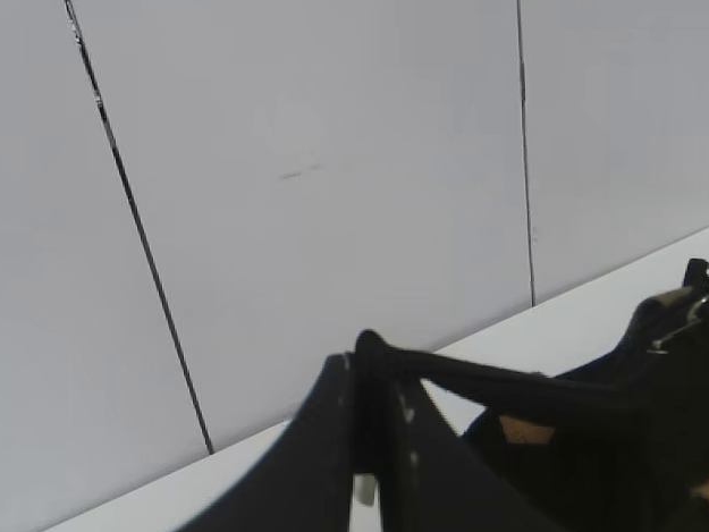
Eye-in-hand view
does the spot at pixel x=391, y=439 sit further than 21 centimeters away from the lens nope
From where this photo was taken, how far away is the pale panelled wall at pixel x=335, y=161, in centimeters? Somewhere near 54.2 centimeters.
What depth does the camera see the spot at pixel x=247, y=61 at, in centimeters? I'd estimate 48.0 centimeters.
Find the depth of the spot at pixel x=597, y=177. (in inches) Depth: 27.6 inches.
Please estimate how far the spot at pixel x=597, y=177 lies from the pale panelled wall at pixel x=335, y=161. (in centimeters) That's roughly 36.3 centimeters.
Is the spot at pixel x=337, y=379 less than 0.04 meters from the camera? nope
